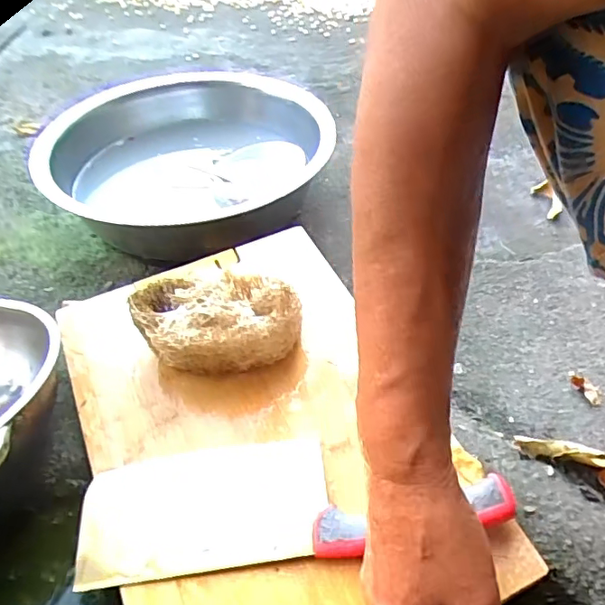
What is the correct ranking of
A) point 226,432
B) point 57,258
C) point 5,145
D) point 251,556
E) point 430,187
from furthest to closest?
point 5,145 → point 57,258 → point 226,432 → point 251,556 → point 430,187

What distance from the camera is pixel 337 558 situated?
1.188ft

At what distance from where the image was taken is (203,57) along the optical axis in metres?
1.084

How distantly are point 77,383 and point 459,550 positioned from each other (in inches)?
13.76

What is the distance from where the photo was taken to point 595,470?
43.9cm

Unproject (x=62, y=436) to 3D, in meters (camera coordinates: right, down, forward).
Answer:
(-0.204, 0.114, 0.460)

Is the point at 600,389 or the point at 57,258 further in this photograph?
the point at 57,258

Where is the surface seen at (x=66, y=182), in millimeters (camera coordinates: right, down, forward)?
(-307, -156, 703)

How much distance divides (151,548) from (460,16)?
0.362m

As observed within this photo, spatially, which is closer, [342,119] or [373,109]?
[373,109]

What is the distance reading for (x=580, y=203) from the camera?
244 mm

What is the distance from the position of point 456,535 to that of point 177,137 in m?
0.706

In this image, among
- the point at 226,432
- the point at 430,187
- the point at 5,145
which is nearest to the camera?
the point at 430,187

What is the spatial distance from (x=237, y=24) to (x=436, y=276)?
1.165m

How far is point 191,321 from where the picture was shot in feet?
1.385

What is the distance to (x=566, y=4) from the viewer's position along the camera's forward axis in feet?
0.626

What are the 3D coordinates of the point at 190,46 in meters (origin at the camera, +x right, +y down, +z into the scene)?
(-0.232, -0.528, 1.114)

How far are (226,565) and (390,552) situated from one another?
16.7 cm

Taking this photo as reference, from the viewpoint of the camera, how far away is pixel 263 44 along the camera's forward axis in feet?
3.660

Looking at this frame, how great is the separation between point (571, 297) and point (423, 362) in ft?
1.429

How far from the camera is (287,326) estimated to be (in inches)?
17.03

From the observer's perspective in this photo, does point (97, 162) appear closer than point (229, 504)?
No

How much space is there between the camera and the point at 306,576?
1.176 ft
